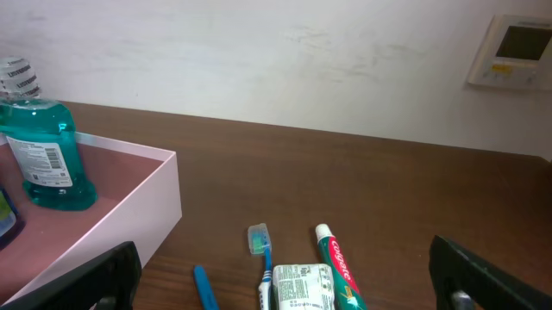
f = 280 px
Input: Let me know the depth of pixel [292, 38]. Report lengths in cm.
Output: Approximately 53.4 cm
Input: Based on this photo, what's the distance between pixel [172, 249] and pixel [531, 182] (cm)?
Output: Approximately 62.4 cm
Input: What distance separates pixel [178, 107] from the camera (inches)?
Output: Approximately 24.7 in
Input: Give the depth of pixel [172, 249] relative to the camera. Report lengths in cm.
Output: Approximately 30.5 cm
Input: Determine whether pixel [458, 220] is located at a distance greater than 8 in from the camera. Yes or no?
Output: Yes
